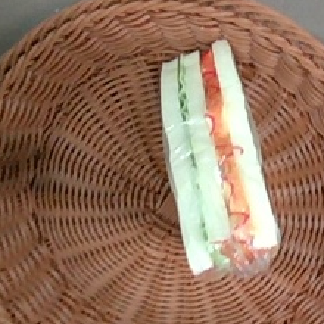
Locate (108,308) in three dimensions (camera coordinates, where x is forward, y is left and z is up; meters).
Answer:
(0.445, 0.039, -0.112)

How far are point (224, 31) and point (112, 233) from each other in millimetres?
169

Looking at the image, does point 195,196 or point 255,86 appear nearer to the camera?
point 195,196

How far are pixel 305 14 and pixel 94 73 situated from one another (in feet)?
0.493

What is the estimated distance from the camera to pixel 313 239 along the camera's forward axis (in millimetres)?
401

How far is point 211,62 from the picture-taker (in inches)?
14.13

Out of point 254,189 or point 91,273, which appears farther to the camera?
point 91,273

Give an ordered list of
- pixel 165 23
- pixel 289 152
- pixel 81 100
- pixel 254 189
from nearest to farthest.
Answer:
pixel 254 189 → pixel 165 23 → pixel 289 152 → pixel 81 100

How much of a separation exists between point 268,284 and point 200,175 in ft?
0.461

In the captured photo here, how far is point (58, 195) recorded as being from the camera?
0.433m

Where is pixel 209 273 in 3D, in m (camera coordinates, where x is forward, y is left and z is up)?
(0.297, -0.025, -0.058)

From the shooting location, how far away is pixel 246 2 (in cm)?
33.9

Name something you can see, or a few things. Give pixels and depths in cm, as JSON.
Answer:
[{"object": "basket", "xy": [18, 190], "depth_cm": 42.9}]

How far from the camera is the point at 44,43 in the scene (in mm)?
368

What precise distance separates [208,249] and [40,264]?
18.6cm

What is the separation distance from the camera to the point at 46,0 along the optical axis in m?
0.422

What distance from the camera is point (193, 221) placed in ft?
1.005

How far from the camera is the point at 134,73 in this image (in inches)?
15.92
